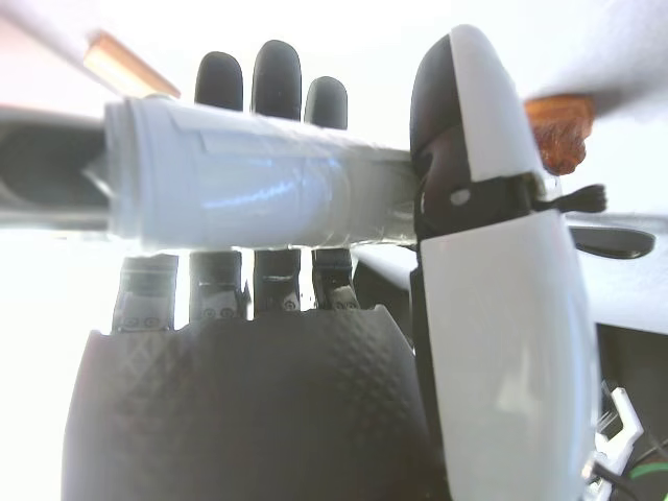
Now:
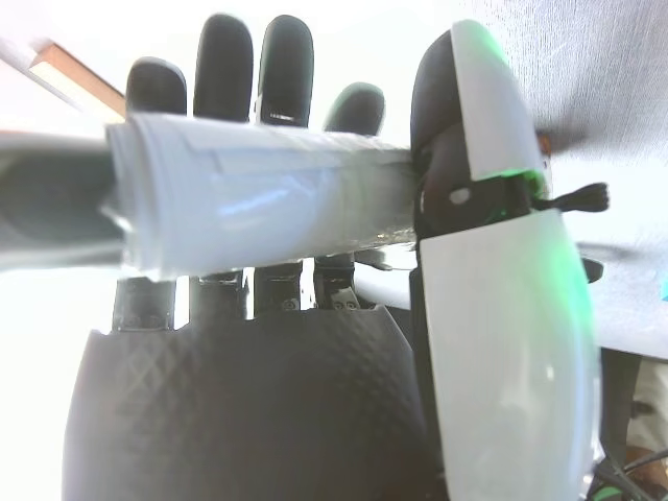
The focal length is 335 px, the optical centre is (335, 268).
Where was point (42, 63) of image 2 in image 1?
[93, 55]
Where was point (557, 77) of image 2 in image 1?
[609, 31]
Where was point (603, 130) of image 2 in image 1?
[659, 88]
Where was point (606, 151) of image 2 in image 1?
[661, 110]
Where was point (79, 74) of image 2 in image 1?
[129, 63]
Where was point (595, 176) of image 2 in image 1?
[648, 138]
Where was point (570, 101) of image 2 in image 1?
[622, 57]
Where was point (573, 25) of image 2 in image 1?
out of view
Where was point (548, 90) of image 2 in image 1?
[599, 46]
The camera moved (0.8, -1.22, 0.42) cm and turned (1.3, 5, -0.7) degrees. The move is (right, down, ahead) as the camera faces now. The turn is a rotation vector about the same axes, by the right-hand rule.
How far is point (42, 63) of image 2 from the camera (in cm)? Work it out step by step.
In image 1: (93, 55)
Lens distortion: too large to triangulate
Depth by eye ~ 20.4 cm
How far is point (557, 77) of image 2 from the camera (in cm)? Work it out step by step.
In image 1: (609, 31)
Lens distortion: too large to triangulate
Depth by eye ~ 13.0 cm
